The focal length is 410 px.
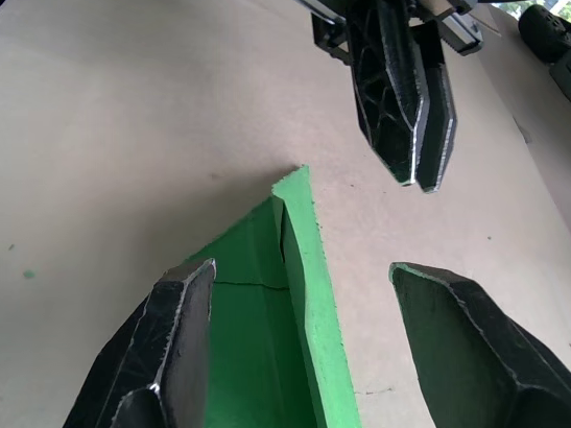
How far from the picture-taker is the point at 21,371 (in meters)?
0.12

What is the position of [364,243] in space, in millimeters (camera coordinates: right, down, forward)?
(42, 16, 215)

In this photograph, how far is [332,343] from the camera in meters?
0.16

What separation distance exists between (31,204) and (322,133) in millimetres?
165

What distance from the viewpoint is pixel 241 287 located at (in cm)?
16.1

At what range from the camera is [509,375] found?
61 millimetres

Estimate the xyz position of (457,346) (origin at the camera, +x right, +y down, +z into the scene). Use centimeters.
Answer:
(3.1, 2.4, 7.3)

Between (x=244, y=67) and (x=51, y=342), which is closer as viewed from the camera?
(x=51, y=342)

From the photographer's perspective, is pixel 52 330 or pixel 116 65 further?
pixel 116 65

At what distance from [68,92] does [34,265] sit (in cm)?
8.7

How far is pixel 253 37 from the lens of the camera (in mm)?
283

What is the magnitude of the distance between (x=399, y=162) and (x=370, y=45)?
0.04 metres

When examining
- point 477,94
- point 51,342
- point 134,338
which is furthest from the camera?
point 477,94

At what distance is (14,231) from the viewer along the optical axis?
0.14 meters

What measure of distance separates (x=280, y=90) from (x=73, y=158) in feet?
0.46

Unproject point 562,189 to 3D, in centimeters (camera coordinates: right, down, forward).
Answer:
(24.6, -2.2, 36.3)

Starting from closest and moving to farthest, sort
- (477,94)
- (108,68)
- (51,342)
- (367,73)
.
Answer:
(51,342)
(367,73)
(108,68)
(477,94)

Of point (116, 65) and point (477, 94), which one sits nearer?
point (116, 65)

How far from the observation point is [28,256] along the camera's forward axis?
135mm

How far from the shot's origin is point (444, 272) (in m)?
0.09

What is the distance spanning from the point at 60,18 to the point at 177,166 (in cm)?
10.1

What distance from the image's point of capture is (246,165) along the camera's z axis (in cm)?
21.2

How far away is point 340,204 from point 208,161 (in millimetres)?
74
